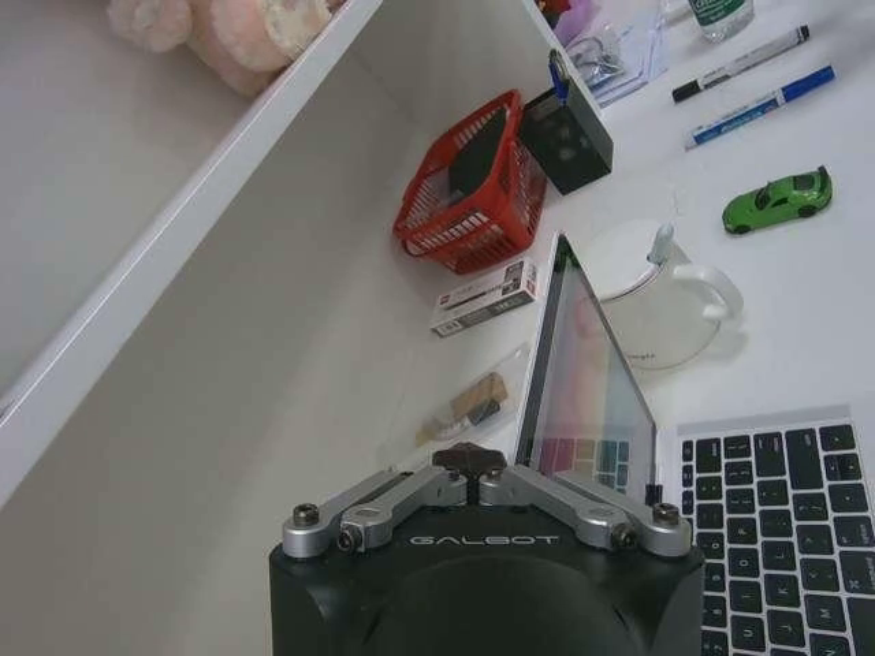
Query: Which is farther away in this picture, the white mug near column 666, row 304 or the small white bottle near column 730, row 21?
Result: the small white bottle
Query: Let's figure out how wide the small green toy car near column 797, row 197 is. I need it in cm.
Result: 3.5 cm
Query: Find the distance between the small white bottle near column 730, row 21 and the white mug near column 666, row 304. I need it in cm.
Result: 49.5 cm
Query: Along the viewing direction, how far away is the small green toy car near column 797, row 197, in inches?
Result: 17.0 in
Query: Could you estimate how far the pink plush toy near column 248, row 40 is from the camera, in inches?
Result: 17.6 in
